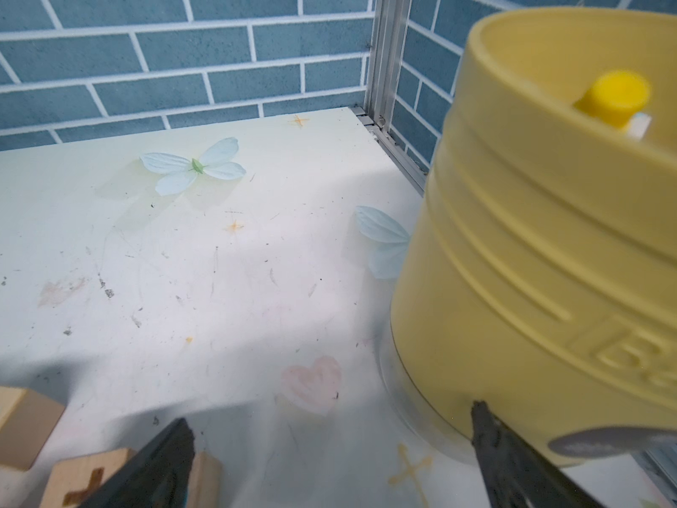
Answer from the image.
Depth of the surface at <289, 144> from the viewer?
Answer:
approximately 35.2 centimeters
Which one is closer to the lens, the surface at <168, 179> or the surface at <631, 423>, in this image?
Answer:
the surface at <631, 423>
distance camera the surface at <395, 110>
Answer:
approximately 42.6 centimeters
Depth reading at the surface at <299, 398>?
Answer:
approximately 16.6 centimeters
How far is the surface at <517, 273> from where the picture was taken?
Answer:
approximately 7.2 centimeters
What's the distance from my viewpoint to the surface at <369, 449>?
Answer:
approximately 15.2 centimeters
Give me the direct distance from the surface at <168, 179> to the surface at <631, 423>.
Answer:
approximately 34.8 centimeters
